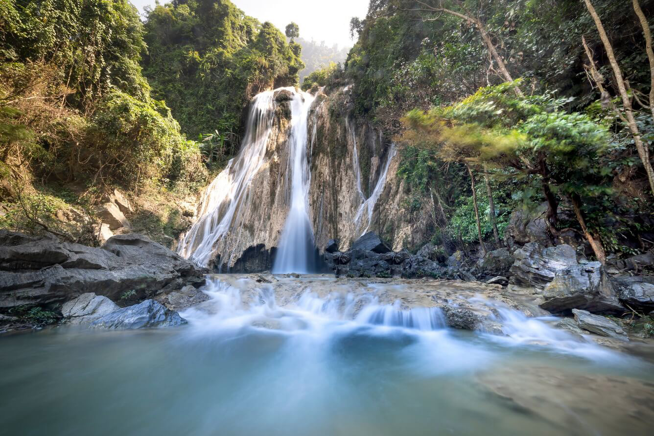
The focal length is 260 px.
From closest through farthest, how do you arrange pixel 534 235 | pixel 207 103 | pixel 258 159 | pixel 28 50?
1. pixel 534 235
2. pixel 28 50
3. pixel 258 159
4. pixel 207 103

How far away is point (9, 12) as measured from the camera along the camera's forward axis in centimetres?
813

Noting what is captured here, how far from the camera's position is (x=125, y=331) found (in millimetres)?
4410

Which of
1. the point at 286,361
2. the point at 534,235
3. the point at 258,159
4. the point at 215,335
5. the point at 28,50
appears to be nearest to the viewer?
the point at 286,361

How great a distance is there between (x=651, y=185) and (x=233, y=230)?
14.7m

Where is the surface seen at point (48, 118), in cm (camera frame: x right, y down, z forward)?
(-970, -346, 896)

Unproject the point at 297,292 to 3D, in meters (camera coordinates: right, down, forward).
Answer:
(-0.81, 2.05, 7.07)

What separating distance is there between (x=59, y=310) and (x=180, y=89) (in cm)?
2065

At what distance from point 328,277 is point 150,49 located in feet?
78.1

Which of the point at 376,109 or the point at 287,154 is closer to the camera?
the point at 376,109

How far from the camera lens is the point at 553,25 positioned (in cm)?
595

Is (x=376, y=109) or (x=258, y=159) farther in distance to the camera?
(x=258, y=159)

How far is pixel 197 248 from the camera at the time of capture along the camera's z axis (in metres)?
14.2

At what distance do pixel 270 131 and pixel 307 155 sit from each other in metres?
3.33

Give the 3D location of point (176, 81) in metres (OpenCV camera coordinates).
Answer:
(-11.97, -10.86, 20.52)

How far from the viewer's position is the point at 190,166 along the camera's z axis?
51.5 ft

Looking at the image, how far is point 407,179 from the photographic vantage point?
12.0 metres

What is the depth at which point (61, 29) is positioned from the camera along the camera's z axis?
9461mm

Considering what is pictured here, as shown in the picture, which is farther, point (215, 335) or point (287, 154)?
point (287, 154)

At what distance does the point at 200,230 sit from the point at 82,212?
5504mm

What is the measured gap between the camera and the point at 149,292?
239 inches

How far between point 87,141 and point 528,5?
15.6 metres

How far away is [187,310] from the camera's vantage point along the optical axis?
5906 mm
